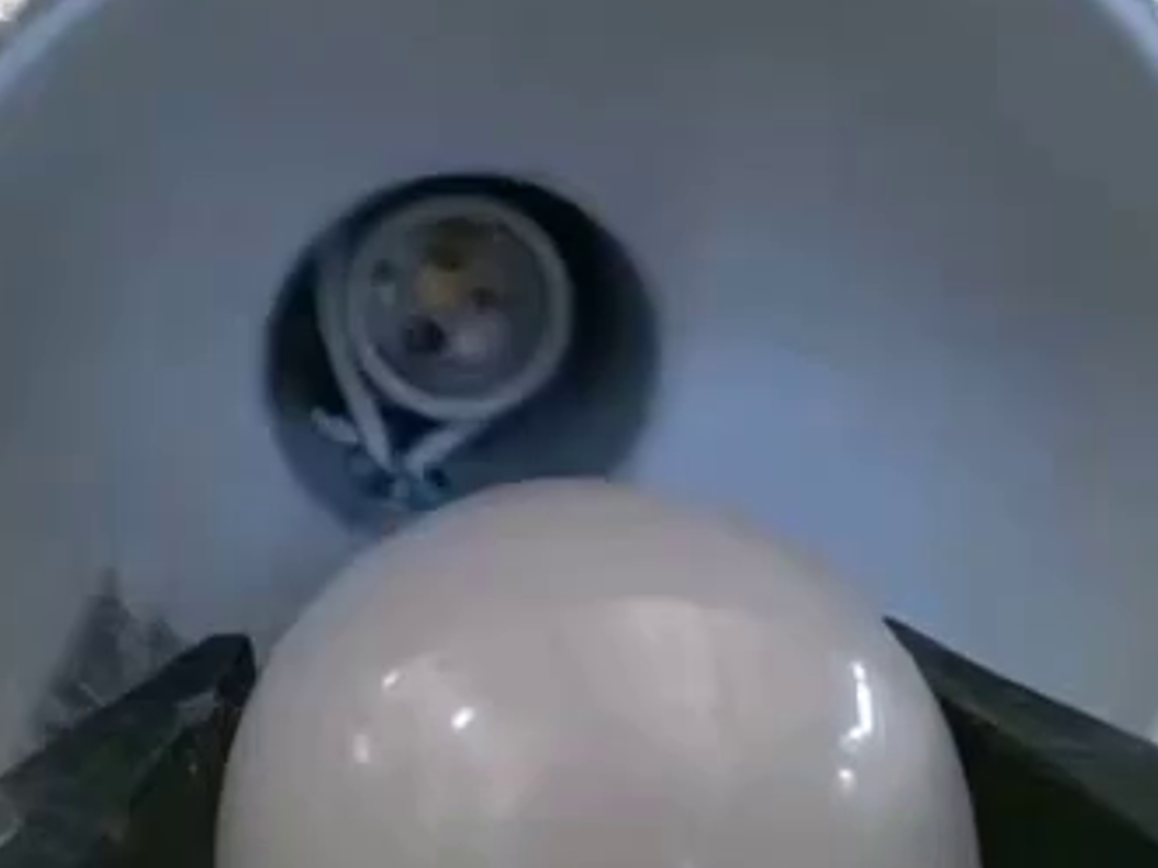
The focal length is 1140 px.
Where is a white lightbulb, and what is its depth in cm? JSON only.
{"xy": [596, 796], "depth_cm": 7.4}
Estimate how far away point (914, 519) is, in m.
0.142
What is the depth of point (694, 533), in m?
0.087
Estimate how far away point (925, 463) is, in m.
0.140
